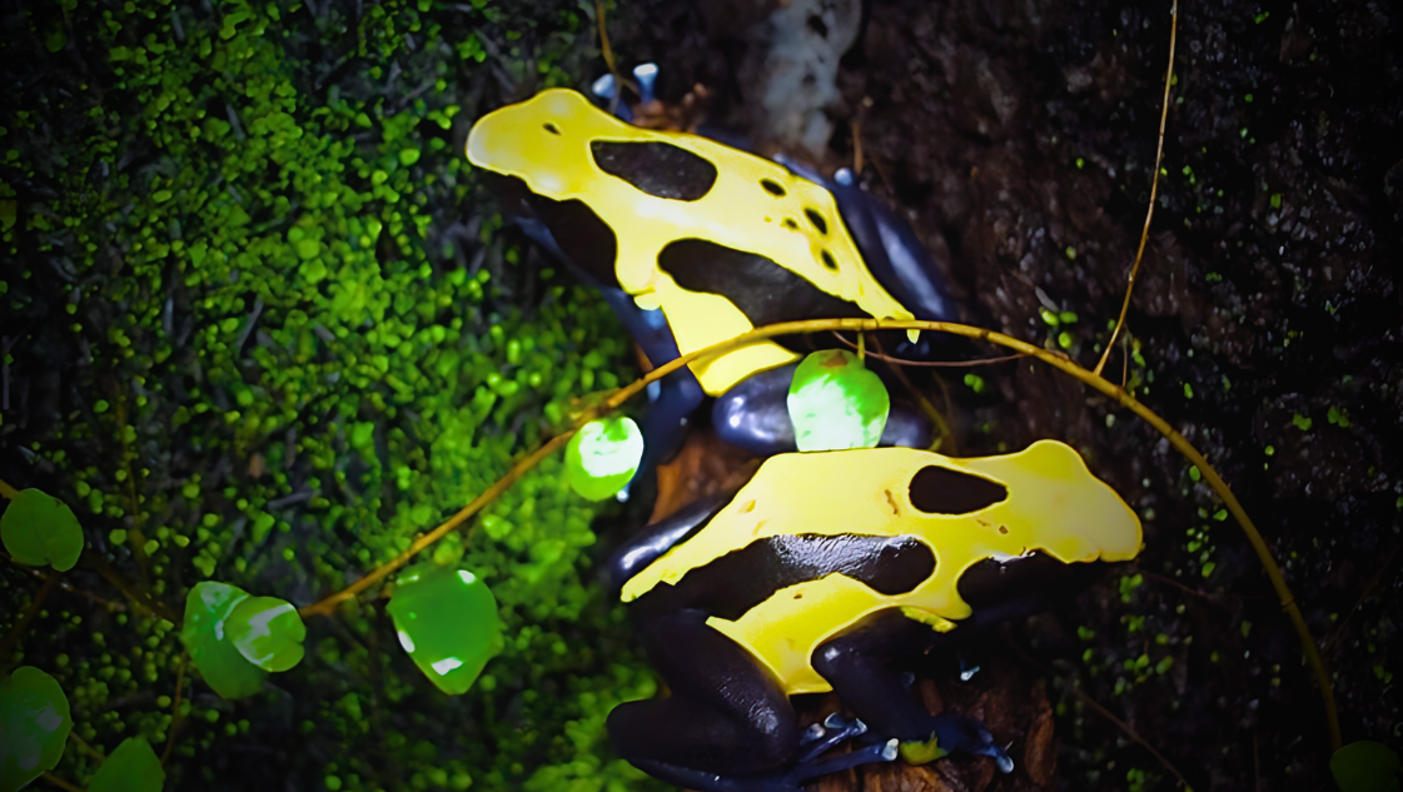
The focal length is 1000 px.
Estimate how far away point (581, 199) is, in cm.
9.0
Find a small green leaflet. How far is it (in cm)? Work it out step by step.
Position in the image: (447, 624)
Endpoints: (419, 563), (472, 686)
Size in the image = √((472 − 419)² + (686 − 563)²) = 134 px
Actual size ≈ 1.1 cm
Depth = focal length × actual size / size in the image = 1000 × 1.1 / 134 = 8.2 cm
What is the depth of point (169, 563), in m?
0.086
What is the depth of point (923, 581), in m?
0.085
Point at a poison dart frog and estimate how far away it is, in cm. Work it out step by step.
Position in the image: (844, 601)
Endpoints: (607, 722), (1100, 482)
Size in the image = √((1100 − 607)² + (722 − 482)²) = 548 px
Actual size ≈ 4.7 cm
Depth = focal length × actual size / size in the image = 1000 × 4.7 / 548 = 8.6 cm
